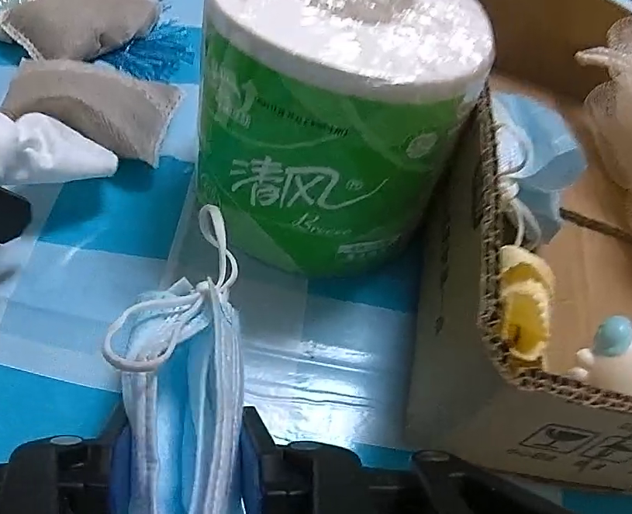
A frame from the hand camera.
- Determine whether the folded blue face mask at pixel (183, 435) or point (79, 1) is closer to the camera.
= folded blue face mask at pixel (183, 435)
- Where in the image do you see the cardboard box, and how far from the camera (in cm)?
= (464, 342), 15.5 centimetres
